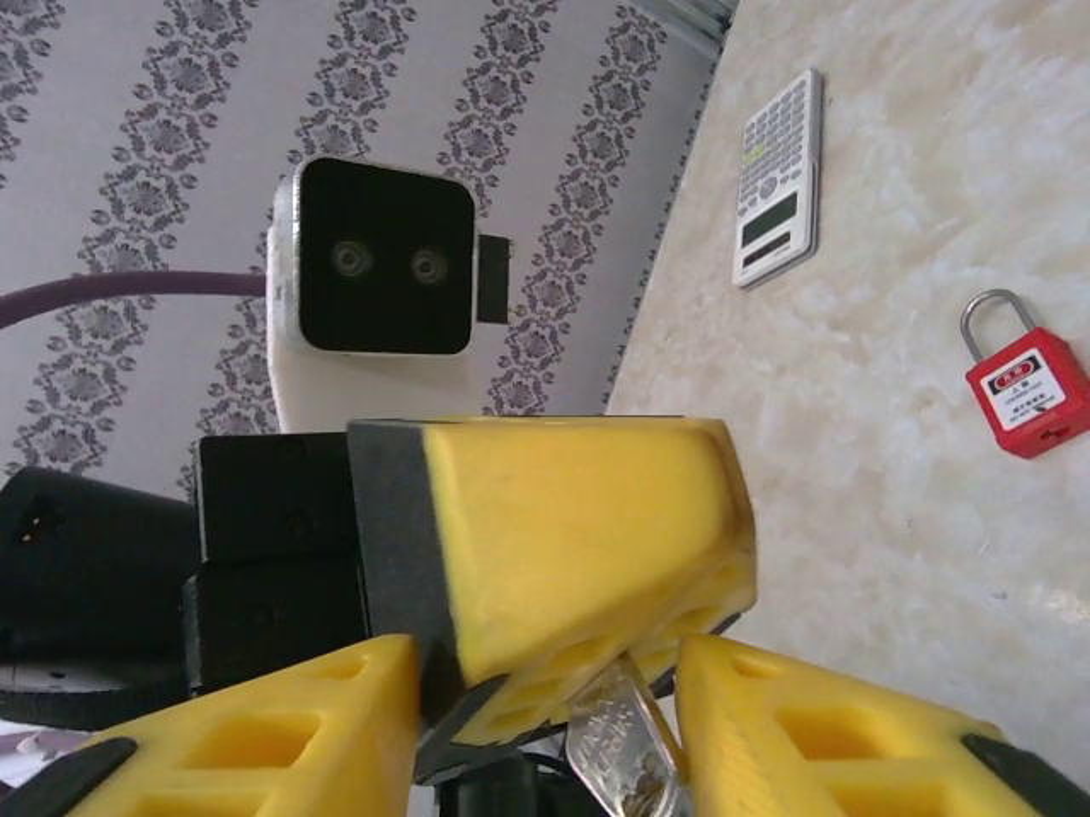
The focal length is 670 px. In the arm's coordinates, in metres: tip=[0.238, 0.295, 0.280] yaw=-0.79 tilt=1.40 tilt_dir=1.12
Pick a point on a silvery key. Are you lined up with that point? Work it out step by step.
Silvery key: at (622, 758)
Going straight down, the gripper lands at: (549, 668)
Gap right in the picture ≈ -0.007 m, after correcting for the viewing angle (in raw pixels, the point is right of the landing spot)
Gap up in the picture ≈ -0.009 m
Picture right, in the arm's axes = (cos(yaw), sin(yaw)) = (cos(-0.79), sin(-0.79)) = (0.704, -0.710)
Picture up, in the arm's axes = (-sin(yaw), cos(yaw)) = (0.710, 0.704)
Move = gap right × picture right + gap up × picture up = -0.007 × (0.704, -0.710) + (-0.009) × (0.710, 0.704) = (-0.011, -0.001) m
New position = tip + move = (0.238, 0.295) + (-0.011, -0.001) = (0.227, 0.294) m
Distance to move = √((-0.011)² + (-0.001)²) = 0.011 m
Lined up (within 0.02 m)? 0.011 < 0.02, so yes
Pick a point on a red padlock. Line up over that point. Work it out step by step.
Red padlock: at (1022, 388)
Going straight down, the gripper lands at: (549, 668)
Gap right in the picture ≈ -0.004 m
Gap up in the picture ≈ 0.170 m
Picture right, in the arm's axes = (cos(yaw), sin(yaw)) = (cos(-0.79), sin(-0.79)) = (0.704, -0.710)
Picture up, in the arm's axes = (-sin(yaw), cos(yaw)) = (0.710, 0.704)
Move = gap right × picture right + gap up × picture up = -0.004 × (0.704, -0.710) + 0.170 × (0.710, 0.704) = (0.118, 0.123) m
New position = tip + move = (0.238, 0.295) + (0.118, 0.123) = (0.356, 0.418) m
Distance to move = √(0.118² + 0.123²) = 0.170 m
Already lined up (within 0.02 m)? 0.170 ≥ 0.02, so no
